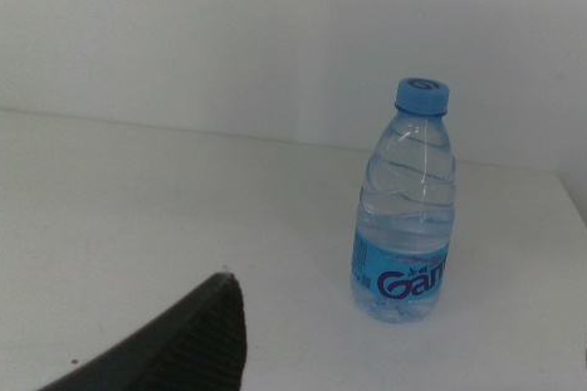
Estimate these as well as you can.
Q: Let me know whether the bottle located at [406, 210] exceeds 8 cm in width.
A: nope
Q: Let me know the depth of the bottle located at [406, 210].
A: about 35.4 cm
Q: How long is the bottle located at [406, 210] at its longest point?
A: about 16.3 cm
